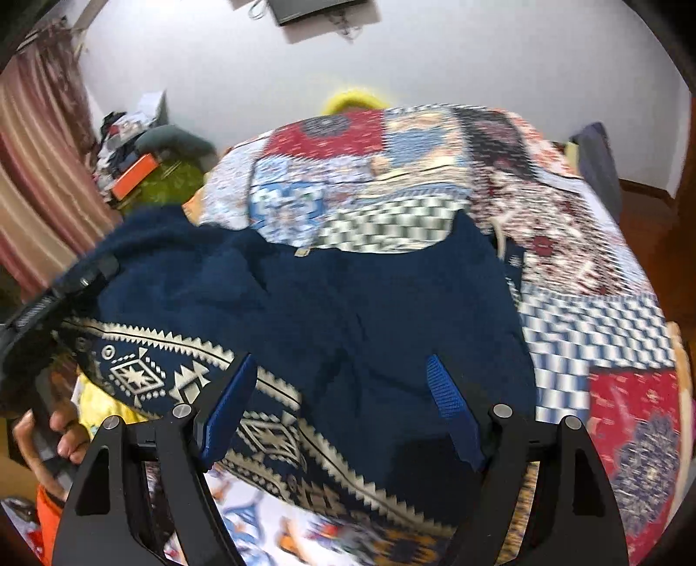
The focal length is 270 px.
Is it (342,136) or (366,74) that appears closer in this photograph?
(342,136)

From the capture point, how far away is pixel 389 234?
0.312m

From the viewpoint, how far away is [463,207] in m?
0.296

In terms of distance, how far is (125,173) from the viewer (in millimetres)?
934

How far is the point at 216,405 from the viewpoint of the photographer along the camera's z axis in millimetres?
74

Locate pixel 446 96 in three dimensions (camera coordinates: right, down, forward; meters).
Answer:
(0.476, -0.847, 0.889)

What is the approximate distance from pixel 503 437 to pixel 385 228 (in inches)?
11.32

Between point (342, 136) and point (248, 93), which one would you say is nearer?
point (342, 136)

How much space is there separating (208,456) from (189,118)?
1.702m

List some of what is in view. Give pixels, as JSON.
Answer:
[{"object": "bed", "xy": [609, 244]}, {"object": "navy garment", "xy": [348, 305]}]

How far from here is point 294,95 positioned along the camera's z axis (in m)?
1.018

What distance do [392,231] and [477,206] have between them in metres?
0.127

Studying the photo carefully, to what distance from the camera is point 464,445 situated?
0.069 metres

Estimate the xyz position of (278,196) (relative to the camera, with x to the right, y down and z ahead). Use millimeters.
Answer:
(-106, -162, 442)

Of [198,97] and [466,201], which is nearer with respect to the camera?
[466,201]

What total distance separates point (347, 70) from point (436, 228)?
1.069m

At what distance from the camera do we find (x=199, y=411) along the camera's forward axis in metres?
0.070

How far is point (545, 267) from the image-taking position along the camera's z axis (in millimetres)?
253
